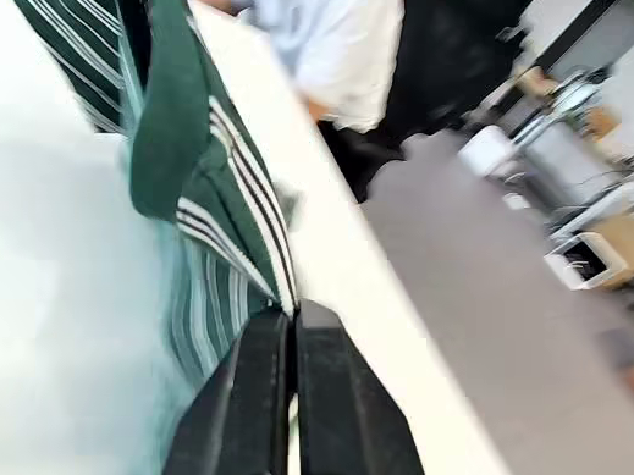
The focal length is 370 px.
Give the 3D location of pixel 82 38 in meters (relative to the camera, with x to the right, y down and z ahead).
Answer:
(-0.112, -0.095, 0.182)

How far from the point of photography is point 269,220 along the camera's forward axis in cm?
9.3

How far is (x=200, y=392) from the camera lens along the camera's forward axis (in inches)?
2.39

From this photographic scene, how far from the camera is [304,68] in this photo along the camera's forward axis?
88.9 cm

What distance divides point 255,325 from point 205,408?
0.073ft

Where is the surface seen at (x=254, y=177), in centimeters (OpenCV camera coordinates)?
(-1.5, -1.5, 9.2)

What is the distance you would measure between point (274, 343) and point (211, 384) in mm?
14

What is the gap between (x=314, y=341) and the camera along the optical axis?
0.07 m

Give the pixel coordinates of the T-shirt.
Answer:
(181, 131)

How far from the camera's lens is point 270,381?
0.06 meters

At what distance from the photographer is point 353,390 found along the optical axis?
6.1 centimetres

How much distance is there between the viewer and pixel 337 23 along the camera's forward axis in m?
0.86

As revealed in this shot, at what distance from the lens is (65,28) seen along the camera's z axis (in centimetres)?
18.1
